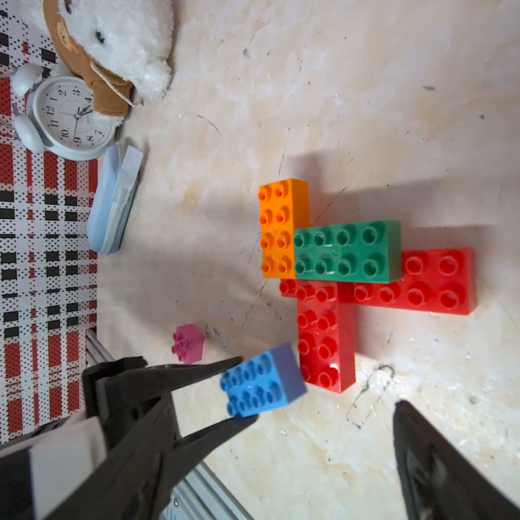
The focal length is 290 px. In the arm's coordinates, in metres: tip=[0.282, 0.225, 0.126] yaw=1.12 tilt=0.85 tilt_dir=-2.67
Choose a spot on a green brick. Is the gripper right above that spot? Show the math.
Green brick: pixel (349, 251)
Going straight down, the gripper lands at: (407, 344)
Gap right in the image ≈ -0.017 m
Gap up in the image ≈ 0.054 m
Image right, in the arm's axes = (cos(yaw), sin(yaw)) = (cos(1.12), sin(1.12)) = (0.436, 0.900)
Image up, in the arm's axes = (-sin(yaw), cos(yaw)) = (-0.900, 0.436)
Move = gap right × image right + gap up × image up = -0.017 × (0.436, 0.900) + 0.054 × (-0.900, 0.436) = (-0.056, 0.008) m
Goal = tip + move = (0.282, 0.225) + (-0.056, 0.008) = (0.226, 0.233) m
Length of the move = √((-0.056)² + 0.008²) = 0.057 m
Lined up (within 0.02 m)? 0.057 ≥ 0.02, so no
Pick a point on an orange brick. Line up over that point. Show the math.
Orange brick: pixel (282, 197)
Going straight down, the gripper lands at: (407, 344)
Gap right in the image ≈ -0.066 m
Gap up in the image ≈ 0.088 m
Image right, in the arm's axes = (cos(yaw), sin(yaw)) = (cos(1.12), sin(1.12)) = (0.436, 0.900)
Image up, in the arm's axes = (-sin(yaw), cos(yaw)) = (-0.900, 0.436)
Move = gap right × image right + gap up × image up = -0.066 × (0.436, 0.900) + 0.088 × (-0.900, 0.436) = (-0.108, -0.021) m
Goal = tip + move = (0.282, 0.225) + (-0.108, -0.021) = (0.174, 0.204) m
Length of the move = √((-0.108)² + (-0.021)²) = 0.110 m
Lined up before the move (within 0.02 m)? 0.110 ≥ 0.02, so no
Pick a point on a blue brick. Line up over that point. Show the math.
Blue brick: pixel (262, 385)
Going straight down, the gripper lands at: (407, 344)
Gap right in the image ≈ -0.068 m
Gap up in the image ≈ -0.025 m
Image right, in the arm's axes = (cos(yaw), sin(yaw)) = (cos(1.12), sin(1.12)) = (0.436, 0.900)
Image up, in the arm's axes = (-sin(yaw), cos(yaw)) = (-0.900, 0.436)
Move = gap right × image right + gap up × image up = -0.068 × (0.436, 0.900) + (-0.025) × (-0.900, 0.436) = (-0.007, -0.072) m
Goal = tip + move = (0.282, 0.225) + (-0.007, -0.072) = (0.275, 0.153) m
Length of the move = √((-0.007)² + (-0.072)²) = 0.072 m
Lined up before the move (within 0.02 m)? 0.072 ≥ 0.02, so no
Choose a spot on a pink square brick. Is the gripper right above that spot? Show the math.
Pink square brick: pixel (187, 349)
Going straight down, the gripper lands at: (407, 344)
Gap right in the image ≈ -0.236 m
Gap up in the image ≈ -0.048 m
Image right, in the arm's axes = (cos(yaw), sin(yaw)) = (cos(1.12), sin(1.12)) = (0.436, 0.900)
Image up, in the arm's axes = (-sin(yaw), cos(yaw)) = (-0.900, 0.436)
Move = gap right × image right + gap up × image up = -0.236 × (0.436, 0.900) + (-0.048) × (-0.900, 0.436) = (-0.060, -0.233) m
Goal = tip + move = (0.282, 0.225) + (-0.060, -0.233) = (0.222, -0.008) m
Length of the move = √((-0.060)² + (-0.233)²) = 0.241 m
Lined up (within 0.02 m)? 0.241 ≥ 0.02, so no
